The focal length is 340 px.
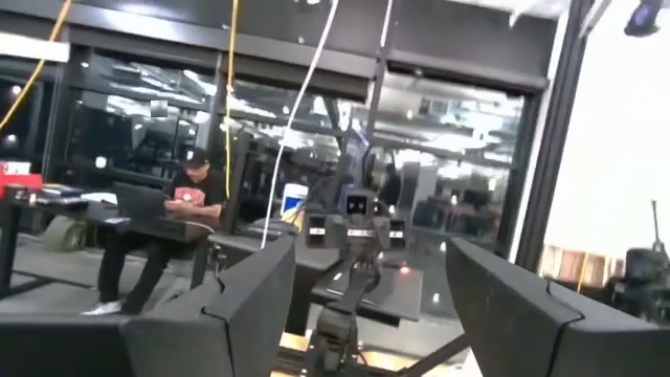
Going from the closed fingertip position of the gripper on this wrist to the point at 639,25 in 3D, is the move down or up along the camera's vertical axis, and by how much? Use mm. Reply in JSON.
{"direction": "up", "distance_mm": 1189}

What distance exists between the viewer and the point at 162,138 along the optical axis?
11.577 feet

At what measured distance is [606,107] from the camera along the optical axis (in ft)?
9.790

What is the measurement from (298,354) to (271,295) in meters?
0.810

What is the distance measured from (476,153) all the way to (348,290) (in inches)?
119.02

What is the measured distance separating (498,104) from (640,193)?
1.479 metres

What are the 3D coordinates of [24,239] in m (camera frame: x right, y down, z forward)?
(-3.274, 0.490, 3.504)

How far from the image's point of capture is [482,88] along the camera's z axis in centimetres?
330.7

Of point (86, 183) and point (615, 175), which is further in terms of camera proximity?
point (86, 183)

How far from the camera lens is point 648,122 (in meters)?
2.937

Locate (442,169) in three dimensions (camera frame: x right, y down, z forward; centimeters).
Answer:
(109.5, -24.4, 356.9)

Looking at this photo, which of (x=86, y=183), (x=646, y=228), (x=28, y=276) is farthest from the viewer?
(x=86, y=183)

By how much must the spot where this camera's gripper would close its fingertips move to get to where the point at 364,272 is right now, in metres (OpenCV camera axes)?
(0.062, 0.199, 0.811)

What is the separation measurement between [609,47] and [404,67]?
1733mm

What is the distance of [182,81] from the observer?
11.369 ft

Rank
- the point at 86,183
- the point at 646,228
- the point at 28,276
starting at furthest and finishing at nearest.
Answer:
the point at 86,183, the point at 646,228, the point at 28,276

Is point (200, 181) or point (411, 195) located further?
point (411, 195)

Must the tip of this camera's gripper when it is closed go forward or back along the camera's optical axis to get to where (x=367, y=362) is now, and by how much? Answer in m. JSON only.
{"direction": "forward", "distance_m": 0.730}

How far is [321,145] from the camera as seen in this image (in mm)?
3427

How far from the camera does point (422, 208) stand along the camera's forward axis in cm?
362.6

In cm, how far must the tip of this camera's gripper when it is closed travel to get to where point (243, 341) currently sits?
5.4

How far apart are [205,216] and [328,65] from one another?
174.4 centimetres

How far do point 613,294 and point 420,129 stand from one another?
2.322 meters

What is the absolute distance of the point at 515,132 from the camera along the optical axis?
11.126 feet

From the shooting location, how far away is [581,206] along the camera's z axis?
3132mm

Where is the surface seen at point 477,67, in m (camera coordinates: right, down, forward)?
(1.256, -1.122, 3.034)
